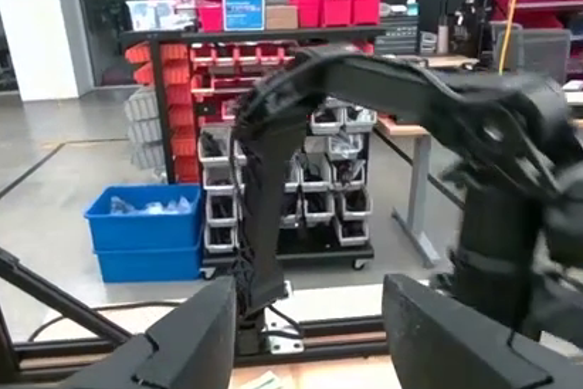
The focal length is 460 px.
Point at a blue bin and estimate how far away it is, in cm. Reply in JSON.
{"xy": [139, 232], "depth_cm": 234.6}
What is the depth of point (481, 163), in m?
0.322
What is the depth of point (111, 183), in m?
3.756
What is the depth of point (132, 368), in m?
0.062
